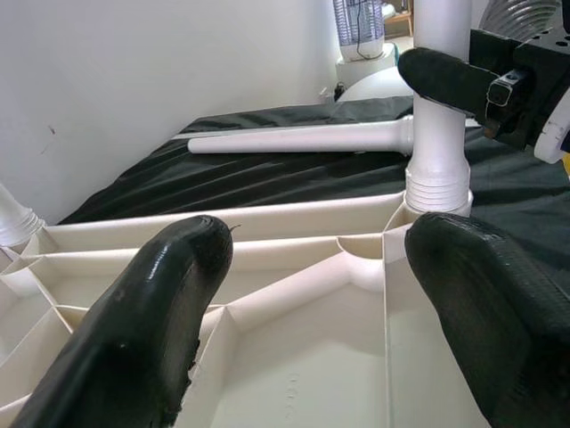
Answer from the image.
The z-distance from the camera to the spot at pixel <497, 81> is 18.6 cm.
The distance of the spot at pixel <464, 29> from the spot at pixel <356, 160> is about 29.8 cm.
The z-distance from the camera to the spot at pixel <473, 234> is 7.6 cm.
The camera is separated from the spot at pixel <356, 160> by 50.3 cm.
